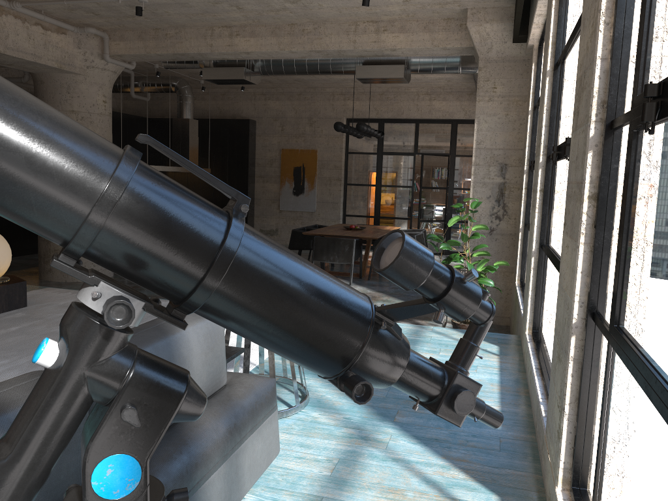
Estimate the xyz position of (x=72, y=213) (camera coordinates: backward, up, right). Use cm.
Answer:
(-45, 3, -20)

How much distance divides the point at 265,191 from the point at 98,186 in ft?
46.2

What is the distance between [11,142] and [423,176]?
12902mm

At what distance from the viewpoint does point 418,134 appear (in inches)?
530

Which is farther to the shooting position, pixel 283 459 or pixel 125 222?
pixel 283 459

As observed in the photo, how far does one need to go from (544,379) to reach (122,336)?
3.00m

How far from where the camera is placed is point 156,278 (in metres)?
0.49

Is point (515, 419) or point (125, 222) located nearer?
point (125, 222)

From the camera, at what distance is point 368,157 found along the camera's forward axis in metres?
13.8

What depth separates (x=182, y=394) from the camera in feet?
1.72

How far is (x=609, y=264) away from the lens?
177 centimetres

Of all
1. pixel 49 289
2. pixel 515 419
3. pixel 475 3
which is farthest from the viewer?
pixel 475 3

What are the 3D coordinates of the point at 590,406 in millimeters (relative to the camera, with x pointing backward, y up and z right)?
(-1907, -513, 846)

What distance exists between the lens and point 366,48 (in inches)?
287

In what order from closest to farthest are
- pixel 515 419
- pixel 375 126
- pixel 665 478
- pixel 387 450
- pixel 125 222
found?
pixel 125 222 < pixel 665 478 < pixel 387 450 < pixel 515 419 < pixel 375 126

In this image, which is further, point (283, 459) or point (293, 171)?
point (293, 171)

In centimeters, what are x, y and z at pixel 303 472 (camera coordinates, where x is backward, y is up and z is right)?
(-243, -93, -13)

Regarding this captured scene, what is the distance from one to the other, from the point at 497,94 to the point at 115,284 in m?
6.83

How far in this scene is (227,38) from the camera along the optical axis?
7.78 metres

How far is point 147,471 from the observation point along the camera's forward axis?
52 centimetres

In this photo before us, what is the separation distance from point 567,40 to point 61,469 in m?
3.41

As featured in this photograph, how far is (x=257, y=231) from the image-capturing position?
55 centimetres

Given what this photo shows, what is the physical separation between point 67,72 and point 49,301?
14.0 feet
